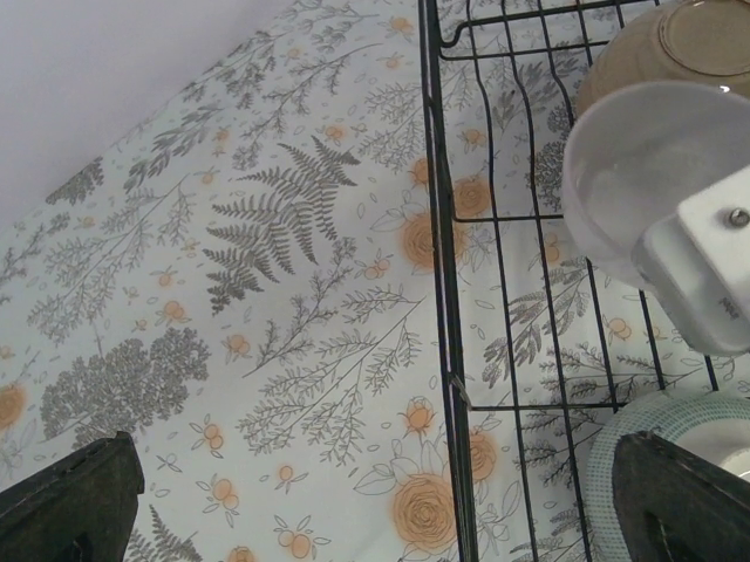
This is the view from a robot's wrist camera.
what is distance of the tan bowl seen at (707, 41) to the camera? I'd estimate 10.6 inches.
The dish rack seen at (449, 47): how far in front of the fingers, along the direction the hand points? 14.9 inches from the fingertips.
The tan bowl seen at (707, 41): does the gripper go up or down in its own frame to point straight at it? Go up.
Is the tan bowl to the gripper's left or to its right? I'm going with right.
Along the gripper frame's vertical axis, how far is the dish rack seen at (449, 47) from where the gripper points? Move 2.7 inches up.
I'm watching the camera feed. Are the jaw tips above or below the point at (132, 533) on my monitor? The jaw tips appear above the point at (132, 533) in the image.
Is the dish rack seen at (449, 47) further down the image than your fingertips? No.
